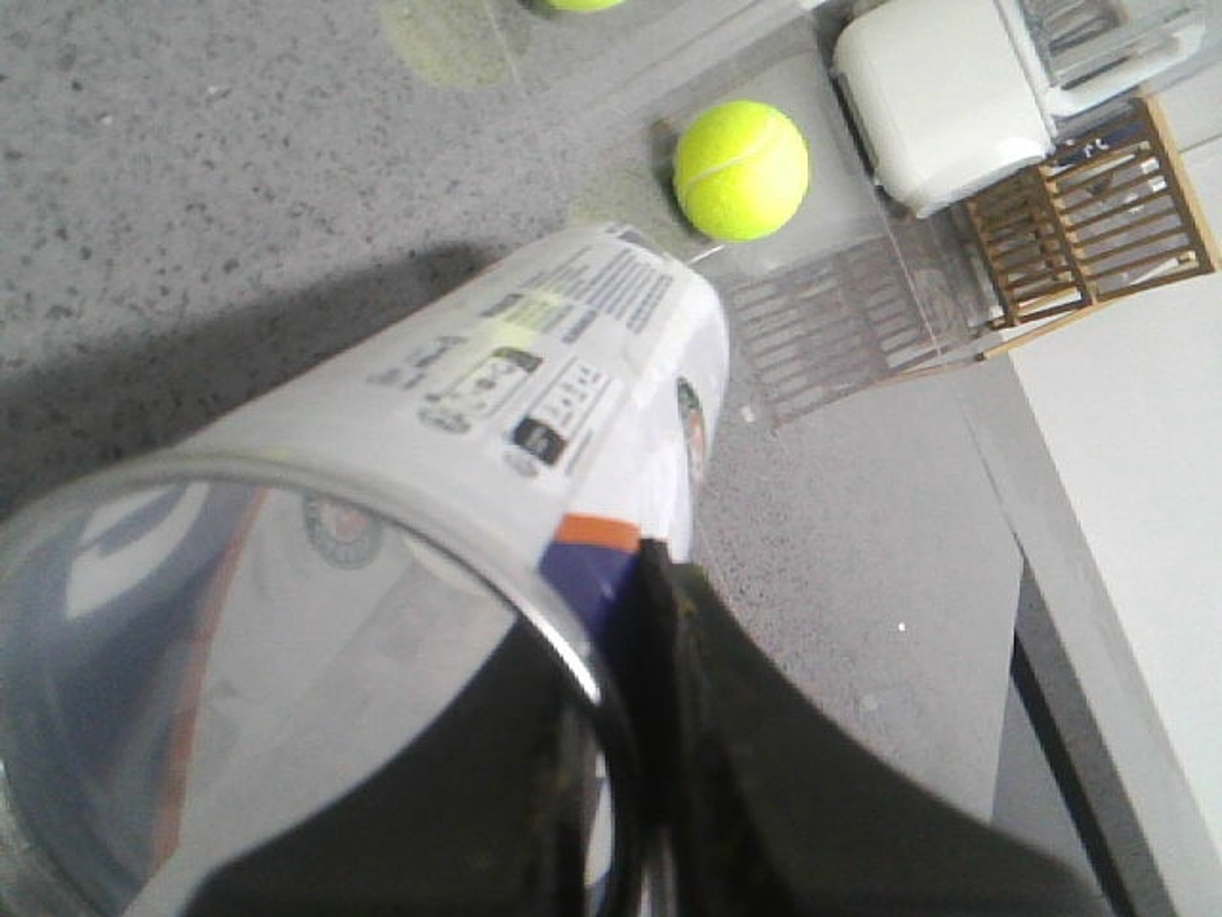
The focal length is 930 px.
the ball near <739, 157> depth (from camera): 41.7 centimeters
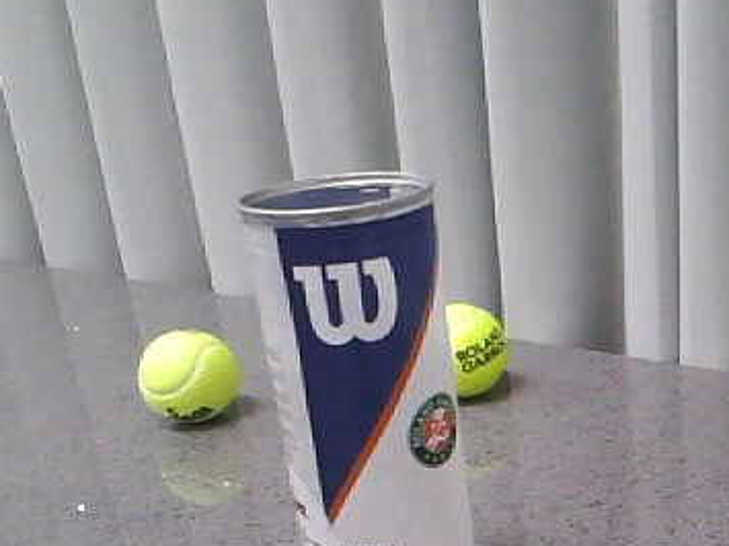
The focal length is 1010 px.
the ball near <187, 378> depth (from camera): 68.4 centimeters
